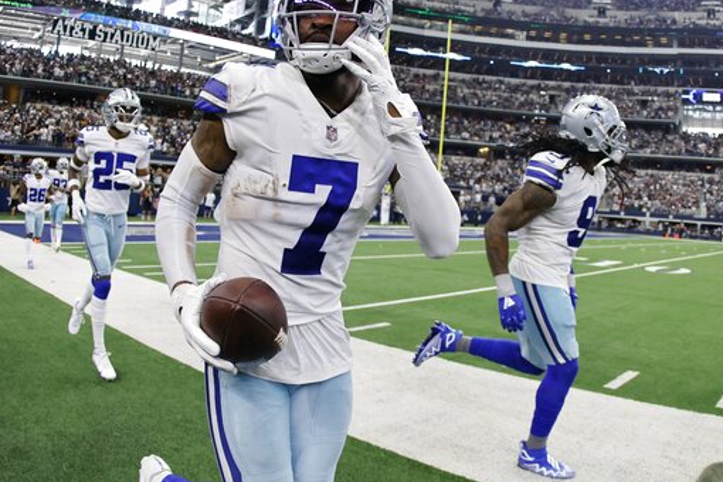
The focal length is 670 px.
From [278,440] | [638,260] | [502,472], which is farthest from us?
[638,260]

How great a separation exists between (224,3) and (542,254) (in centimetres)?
5602

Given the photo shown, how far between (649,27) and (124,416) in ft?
221

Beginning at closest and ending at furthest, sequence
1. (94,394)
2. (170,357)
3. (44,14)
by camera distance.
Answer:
(94,394) < (170,357) < (44,14)

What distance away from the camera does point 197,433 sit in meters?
5.02

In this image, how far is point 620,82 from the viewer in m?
66.1

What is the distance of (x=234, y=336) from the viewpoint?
7.38ft

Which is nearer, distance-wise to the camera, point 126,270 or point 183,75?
point 126,270

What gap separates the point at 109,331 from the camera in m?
8.19

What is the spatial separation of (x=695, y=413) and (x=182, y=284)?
542 centimetres

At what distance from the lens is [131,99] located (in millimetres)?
7432

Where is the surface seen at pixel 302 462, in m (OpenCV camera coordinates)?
(-0.22, 0.83, 2.57)

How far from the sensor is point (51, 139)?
36.6 meters

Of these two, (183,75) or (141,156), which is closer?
(141,156)

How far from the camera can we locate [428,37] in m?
62.1

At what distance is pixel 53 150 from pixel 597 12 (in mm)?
51156

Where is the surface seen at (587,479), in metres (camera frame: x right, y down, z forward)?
(1.53, 1.61, 4.50)

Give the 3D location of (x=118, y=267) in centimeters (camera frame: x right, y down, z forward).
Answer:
(-471, 50, 1341)

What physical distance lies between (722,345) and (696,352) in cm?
95

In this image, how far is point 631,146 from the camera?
2385 inches

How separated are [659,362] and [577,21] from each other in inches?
2474

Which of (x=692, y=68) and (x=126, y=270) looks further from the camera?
(x=692, y=68)

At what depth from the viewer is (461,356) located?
25.8 ft
